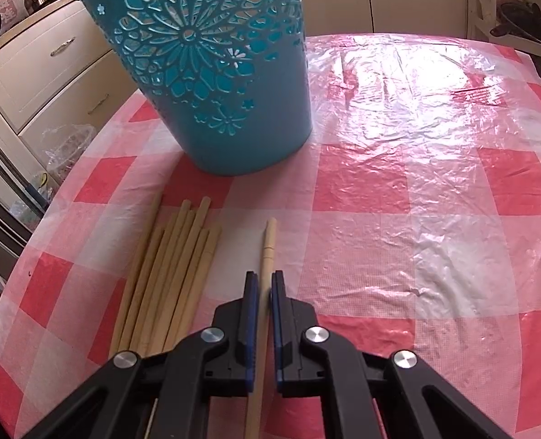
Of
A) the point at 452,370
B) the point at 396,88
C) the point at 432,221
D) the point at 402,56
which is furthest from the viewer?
the point at 402,56

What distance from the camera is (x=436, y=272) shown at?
4.50 inches

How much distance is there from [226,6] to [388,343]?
16.1 centimetres

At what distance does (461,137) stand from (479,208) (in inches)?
2.47

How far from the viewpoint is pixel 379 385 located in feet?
0.20

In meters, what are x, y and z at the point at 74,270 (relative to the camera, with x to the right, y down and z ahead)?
(-0.146, 0.039, 0.169)

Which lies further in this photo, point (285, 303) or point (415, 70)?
point (415, 70)

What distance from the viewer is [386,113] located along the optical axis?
0.19 metres

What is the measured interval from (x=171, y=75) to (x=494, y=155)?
205 mm

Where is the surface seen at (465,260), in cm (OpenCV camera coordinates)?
(9.6, 2.1, 11.2)

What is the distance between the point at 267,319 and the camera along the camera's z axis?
0.12 m

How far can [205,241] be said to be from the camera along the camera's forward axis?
159 mm

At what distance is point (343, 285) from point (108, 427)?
0.11 metres

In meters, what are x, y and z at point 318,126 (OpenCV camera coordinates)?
(0.036, -0.069, 0.197)

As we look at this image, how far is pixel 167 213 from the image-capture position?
181 mm

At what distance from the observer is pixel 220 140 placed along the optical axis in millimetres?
160

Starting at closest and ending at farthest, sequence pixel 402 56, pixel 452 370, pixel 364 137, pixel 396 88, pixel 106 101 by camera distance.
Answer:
pixel 452 370, pixel 364 137, pixel 396 88, pixel 402 56, pixel 106 101

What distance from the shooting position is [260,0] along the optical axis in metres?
0.10

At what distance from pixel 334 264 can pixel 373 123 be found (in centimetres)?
11.5

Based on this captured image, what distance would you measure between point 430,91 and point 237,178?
0.18 m

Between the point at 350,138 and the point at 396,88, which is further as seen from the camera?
the point at 396,88

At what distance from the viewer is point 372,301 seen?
11.6 cm
